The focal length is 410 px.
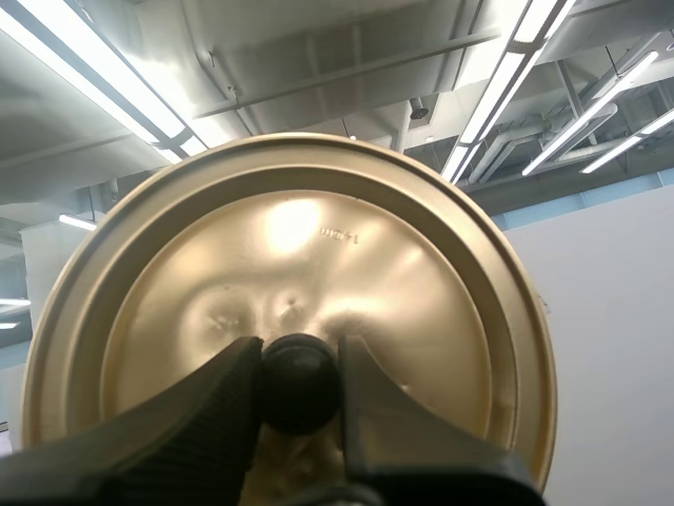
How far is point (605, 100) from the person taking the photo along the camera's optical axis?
3369 millimetres

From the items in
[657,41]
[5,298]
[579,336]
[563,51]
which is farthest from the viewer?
[5,298]

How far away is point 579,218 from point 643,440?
286mm

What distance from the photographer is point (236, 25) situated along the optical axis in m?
1.741

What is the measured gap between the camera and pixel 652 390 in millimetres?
509

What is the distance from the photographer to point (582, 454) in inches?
19.85

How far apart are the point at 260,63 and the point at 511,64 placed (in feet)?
4.406

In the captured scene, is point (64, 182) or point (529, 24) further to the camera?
point (64, 182)

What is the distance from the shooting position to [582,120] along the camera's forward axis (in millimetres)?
3777

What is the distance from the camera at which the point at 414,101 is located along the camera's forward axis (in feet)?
9.289

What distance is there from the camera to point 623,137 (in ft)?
16.258

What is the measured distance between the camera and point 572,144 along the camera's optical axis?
4.717 m

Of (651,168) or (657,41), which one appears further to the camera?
(651,168)

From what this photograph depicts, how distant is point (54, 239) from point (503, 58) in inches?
173.91

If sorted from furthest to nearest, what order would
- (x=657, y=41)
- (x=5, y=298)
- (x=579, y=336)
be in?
(x=5, y=298)
(x=657, y=41)
(x=579, y=336)

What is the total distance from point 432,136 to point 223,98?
9.676 ft

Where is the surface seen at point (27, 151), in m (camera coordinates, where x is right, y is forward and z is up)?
(-1.715, 2.194, 0.545)

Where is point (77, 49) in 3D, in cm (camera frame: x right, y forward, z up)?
(-91.4, 138.6, 69.4)

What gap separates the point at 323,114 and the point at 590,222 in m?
2.300

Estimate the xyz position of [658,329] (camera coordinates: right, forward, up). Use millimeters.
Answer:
(402, 519, -99)

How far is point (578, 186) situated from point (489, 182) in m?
1.149

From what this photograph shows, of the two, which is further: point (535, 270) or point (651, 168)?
point (651, 168)

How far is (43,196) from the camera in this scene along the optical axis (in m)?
2.708
